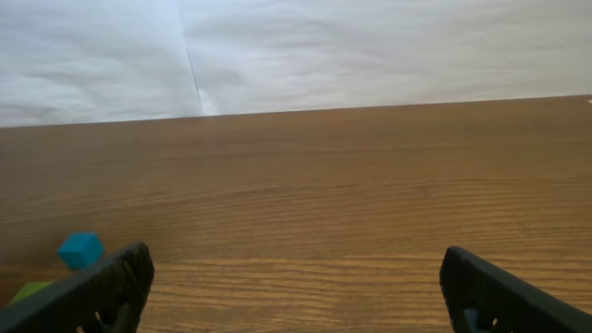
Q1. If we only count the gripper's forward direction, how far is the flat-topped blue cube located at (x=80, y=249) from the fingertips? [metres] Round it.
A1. 0.13 m or so.

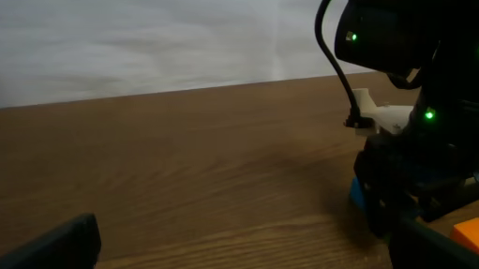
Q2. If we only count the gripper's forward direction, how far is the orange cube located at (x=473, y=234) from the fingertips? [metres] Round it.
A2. 0.11 m or so.

